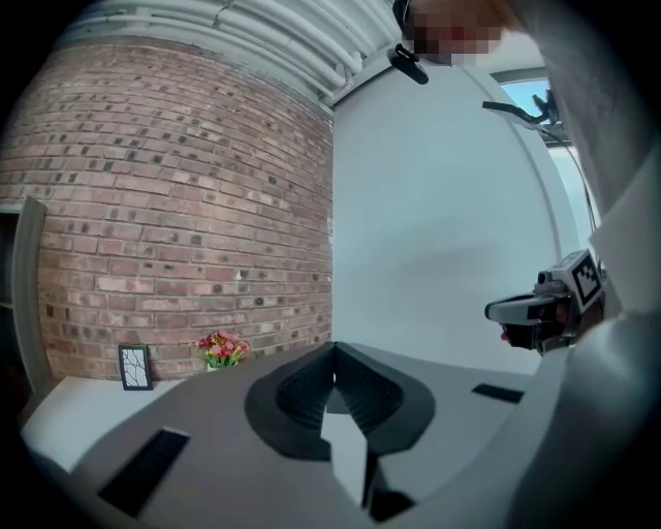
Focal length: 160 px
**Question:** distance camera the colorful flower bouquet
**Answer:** 41.6 cm

